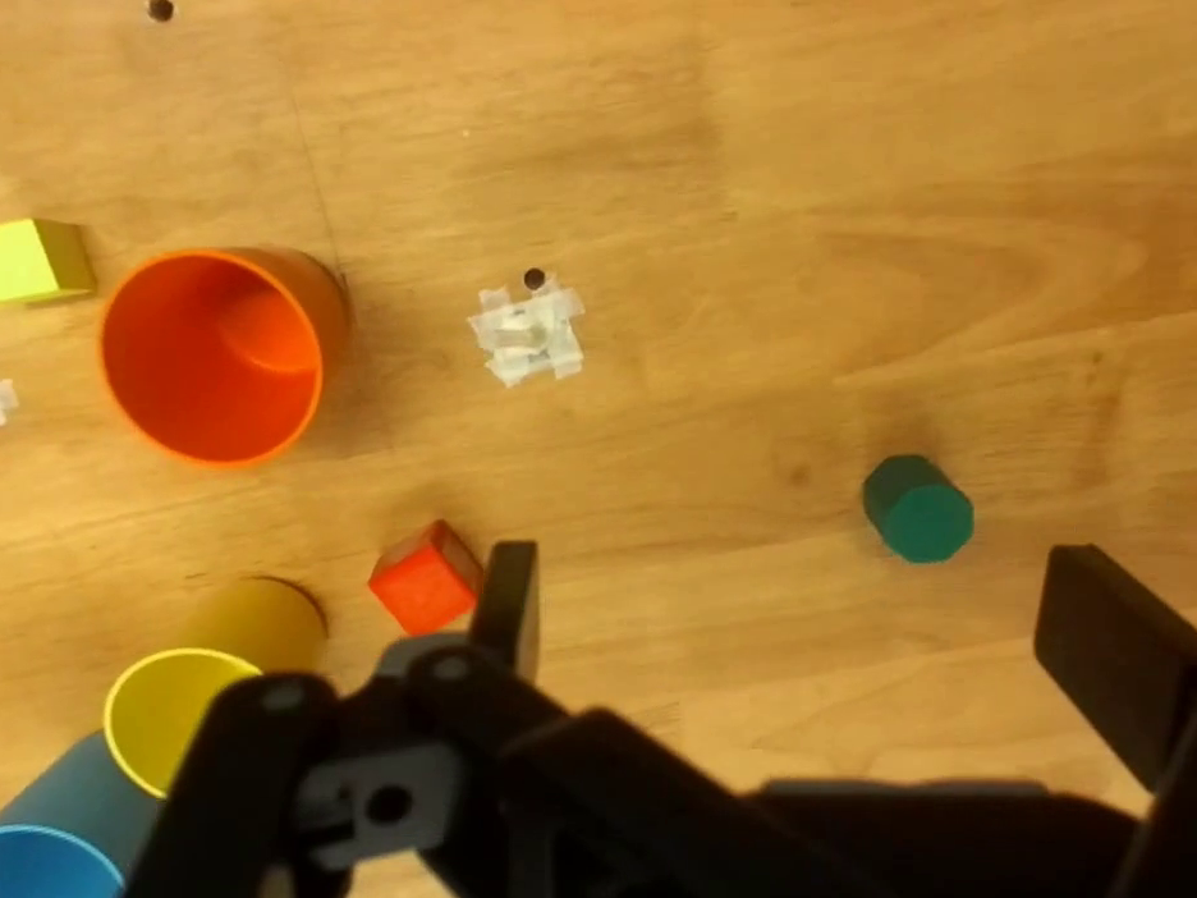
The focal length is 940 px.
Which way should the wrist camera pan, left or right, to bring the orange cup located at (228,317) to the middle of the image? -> left
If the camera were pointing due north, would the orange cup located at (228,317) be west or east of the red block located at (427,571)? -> west
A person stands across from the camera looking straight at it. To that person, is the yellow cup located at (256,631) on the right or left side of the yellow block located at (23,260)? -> left
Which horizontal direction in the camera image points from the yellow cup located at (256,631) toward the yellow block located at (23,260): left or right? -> left
